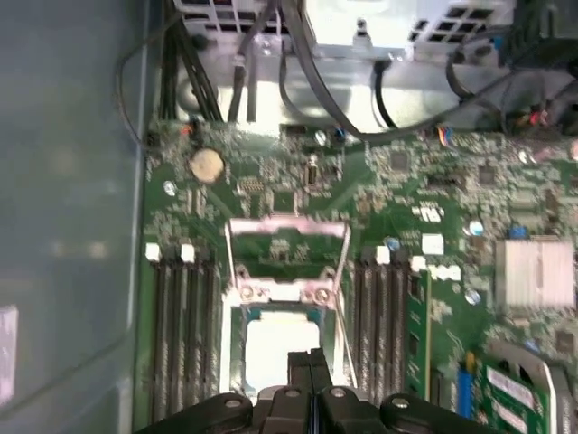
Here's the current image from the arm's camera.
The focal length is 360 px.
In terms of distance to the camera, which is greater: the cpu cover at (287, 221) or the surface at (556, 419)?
the cpu cover at (287, 221)
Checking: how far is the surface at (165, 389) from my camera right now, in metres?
0.22 metres
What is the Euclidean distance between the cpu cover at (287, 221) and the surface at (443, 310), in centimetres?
11 centimetres
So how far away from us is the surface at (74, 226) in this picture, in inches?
6 inches
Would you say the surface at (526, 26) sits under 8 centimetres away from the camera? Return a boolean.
false
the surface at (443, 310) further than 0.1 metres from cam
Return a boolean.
true
